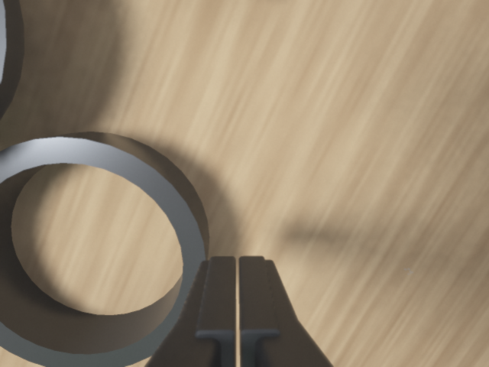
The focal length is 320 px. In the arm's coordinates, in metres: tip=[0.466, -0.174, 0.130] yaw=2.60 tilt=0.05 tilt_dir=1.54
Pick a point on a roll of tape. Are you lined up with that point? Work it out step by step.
Roll of tape: pixel (67, 327)
Going straight down, the gripper lands at: (234, 226)
Offset right in the image: about -0.071 m
Offset up in the image: about -0.041 m
Image right, in the arm's axes = (cos(yaw), sin(yaw)) = (cos(2.60), sin(2.60)) = (-0.857, 0.516)
Image up, in the arm's axes = (-sin(yaw), cos(yaw)) = (-0.516, -0.857)
Move = offset right * image right + offset up * image up = -0.071 * (-0.857, 0.516) + (-0.041) * (-0.516, -0.857) = (0.082, -0.001) m
Target = tip + move = (0.466, -0.174) + (0.082, -0.001) = (0.548, -0.175) m
Length of the move = sqrt(0.082^2 + (-0.001)^2) = 0.082 m
Lined up (within 0.02 m)? 0.082 >= 0.02, so no
